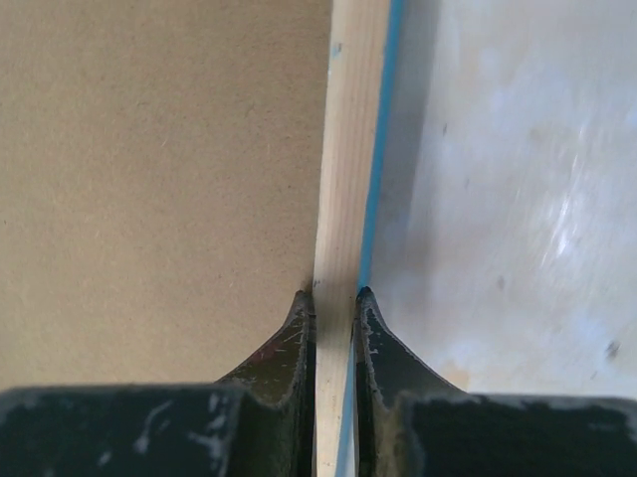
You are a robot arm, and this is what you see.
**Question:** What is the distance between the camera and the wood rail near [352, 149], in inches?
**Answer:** Around 5.2 in.

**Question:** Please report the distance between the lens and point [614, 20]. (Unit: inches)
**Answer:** Around 4.1 in.

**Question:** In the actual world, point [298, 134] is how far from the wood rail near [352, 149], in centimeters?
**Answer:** Around 2.0 cm.

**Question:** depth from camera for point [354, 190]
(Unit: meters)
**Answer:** Around 0.135 m.

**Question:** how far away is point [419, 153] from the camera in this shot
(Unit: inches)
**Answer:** Around 5.2 in.

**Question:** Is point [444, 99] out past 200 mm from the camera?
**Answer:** No.

